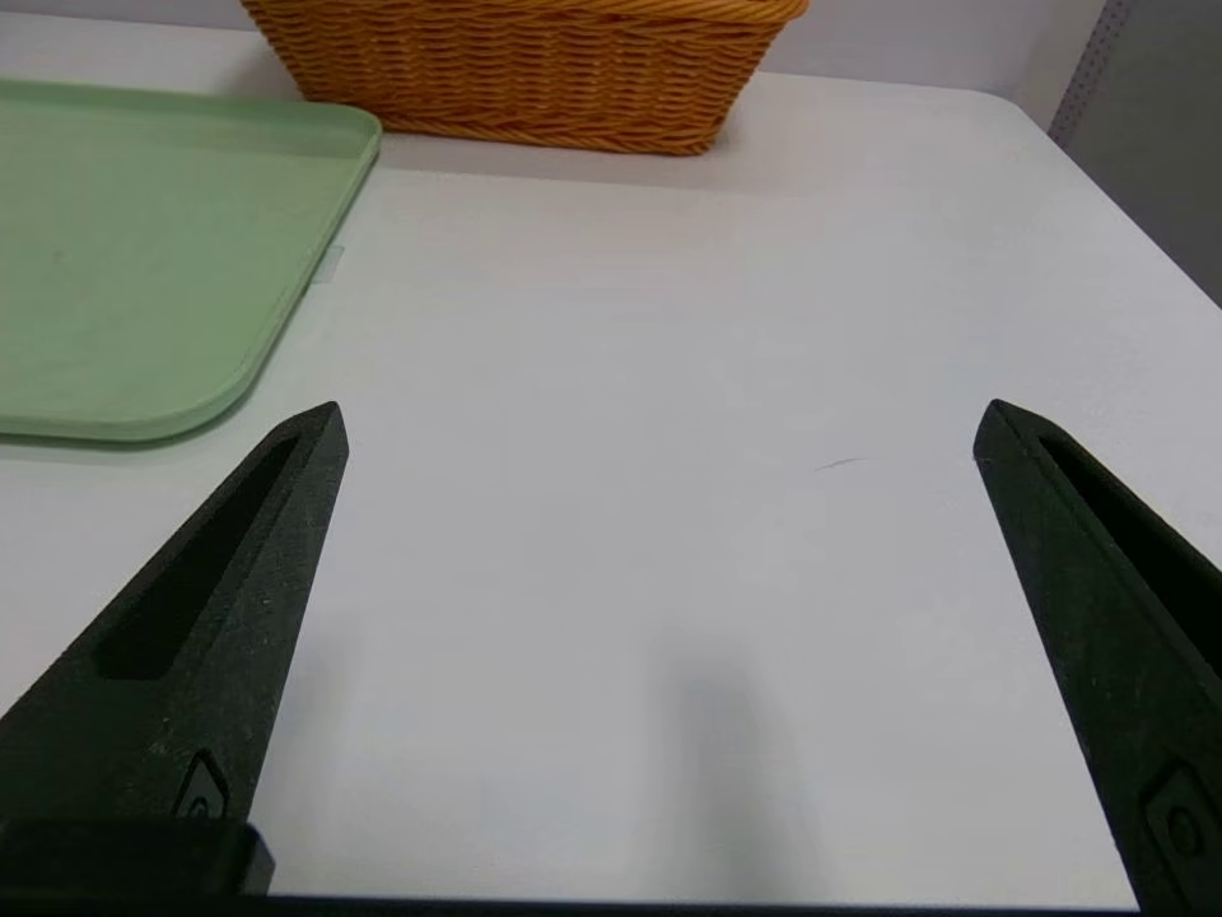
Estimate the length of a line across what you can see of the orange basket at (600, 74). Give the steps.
Physical size ~ 23.7 cm
Edge pixels: (293, 77), (749, 77)
Size in the image = 749 - 293 = 456 px
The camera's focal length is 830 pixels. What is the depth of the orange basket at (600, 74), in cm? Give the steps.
Depth = focal length * physical size / size in the image = 830 * 23.7 / 456 = 43.1 cm
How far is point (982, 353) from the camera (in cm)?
33.0
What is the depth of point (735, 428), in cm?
28.4
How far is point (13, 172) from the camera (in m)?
0.378
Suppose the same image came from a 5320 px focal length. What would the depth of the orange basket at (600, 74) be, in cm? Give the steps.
Depth = focal length * physical size / size in the image = 5320 * 23.7 / 456 = 276.5 cm
